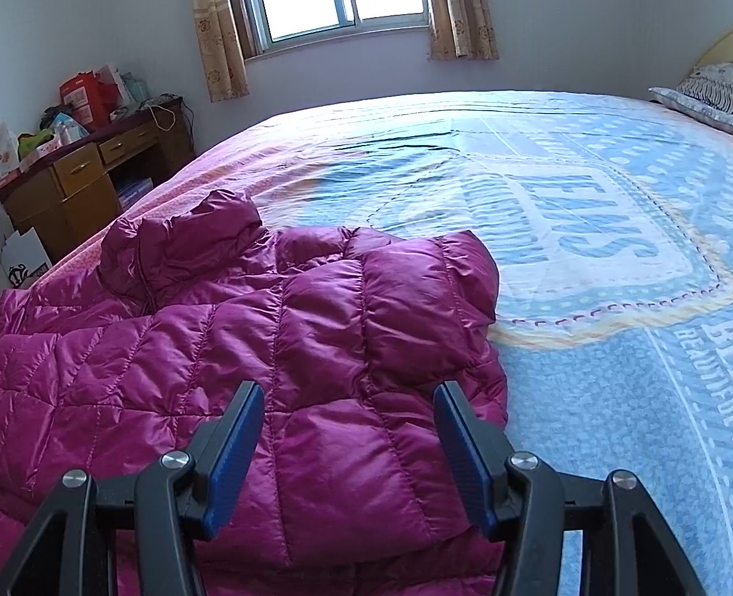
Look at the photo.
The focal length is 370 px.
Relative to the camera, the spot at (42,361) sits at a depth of 18 cm.
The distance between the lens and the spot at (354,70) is 172 cm.
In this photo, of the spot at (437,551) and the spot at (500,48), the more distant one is the spot at (500,48).
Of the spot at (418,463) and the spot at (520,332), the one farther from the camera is the spot at (520,332).
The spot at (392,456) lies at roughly 13 cm from the camera.
